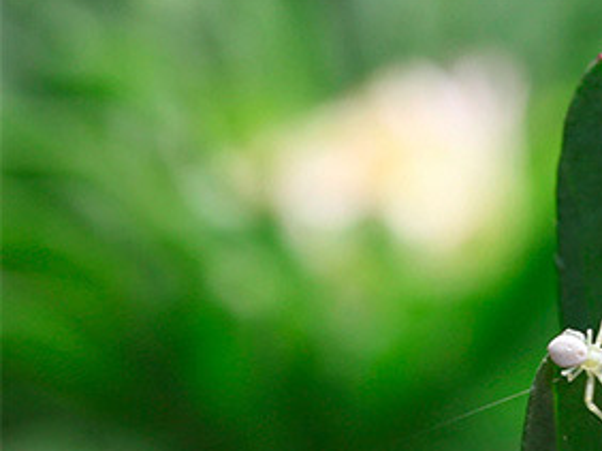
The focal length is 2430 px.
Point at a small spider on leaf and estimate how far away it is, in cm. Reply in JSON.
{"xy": [598, 368], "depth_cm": 17.0}
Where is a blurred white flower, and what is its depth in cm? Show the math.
Location: (402, 159)
Edges: (244, 191), (521, 135)
Size in the image = √((521 − 244)² + (191 − 135)²) = 283 px
True size ≈ 4.3 cm
Depth = focal length × true size ÷ size in the image = 2430 × 4.3 ÷ 283 = 36.9 cm
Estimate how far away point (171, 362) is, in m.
0.316
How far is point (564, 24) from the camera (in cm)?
39.9
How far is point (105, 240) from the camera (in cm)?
33.1
